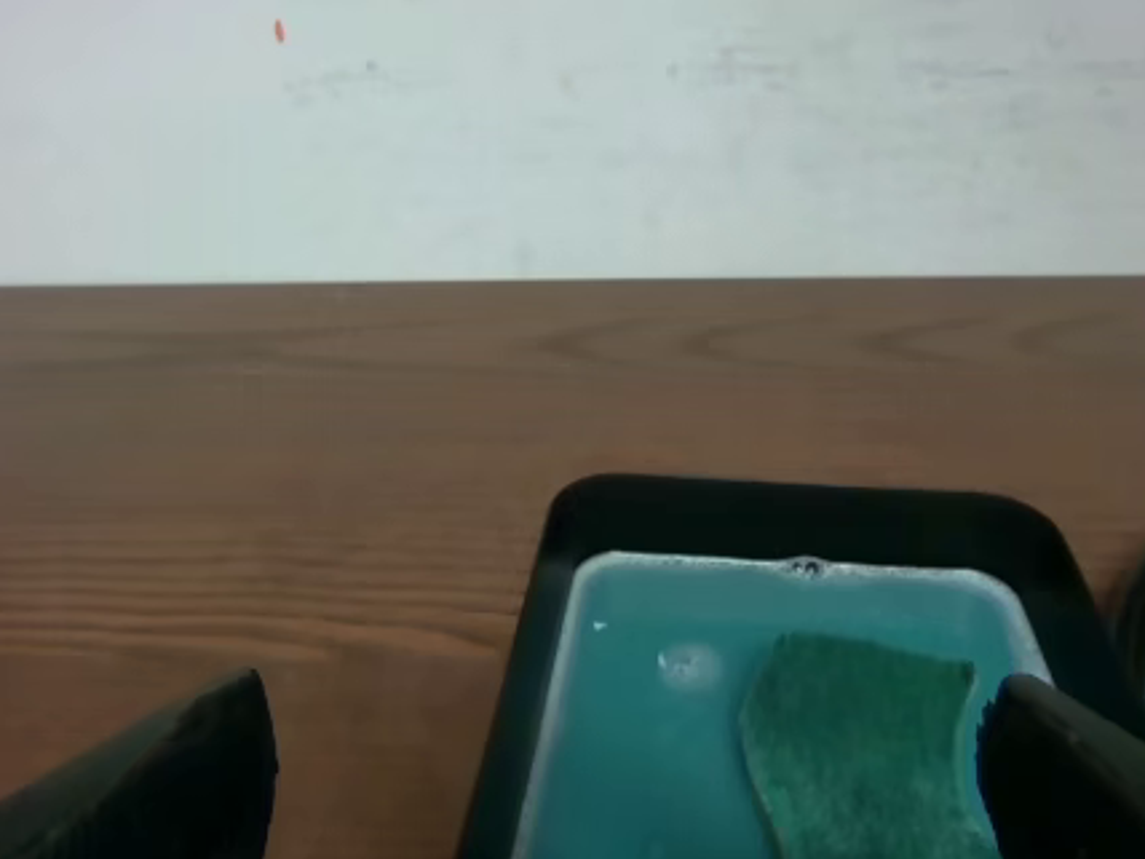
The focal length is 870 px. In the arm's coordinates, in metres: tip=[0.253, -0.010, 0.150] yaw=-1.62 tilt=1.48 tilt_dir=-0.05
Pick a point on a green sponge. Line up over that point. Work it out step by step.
Green sponge: pixel (852, 707)
Where the gripper would land: below the image
Error right in the image ≈ 0.068 m
Error up in the image ≈ 0.111 m
Image right, in the arm's axes = (cos(yaw), sin(yaw)) = (cos(-1.62), sin(-1.62)) = (-0.049, -0.999)
Image up, in the arm's axes = (-sin(yaw), cos(yaw)) = (0.999, -0.049)
Move = error right × image right + error up × image up = 0.068 × (-0.049, -0.999) + 0.111 × (0.999, -0.049) = (0.108, -0.073) m
Goal = tip + move = (0.253, -0.010) + (0.108, -0.073) = (0.361, -0.083) m
Distance to move = √(0.108² + (-0.073)²) = 0.130 m
Lined up already (within 0.02 m)? 0.130 ≥ 0.02, so no
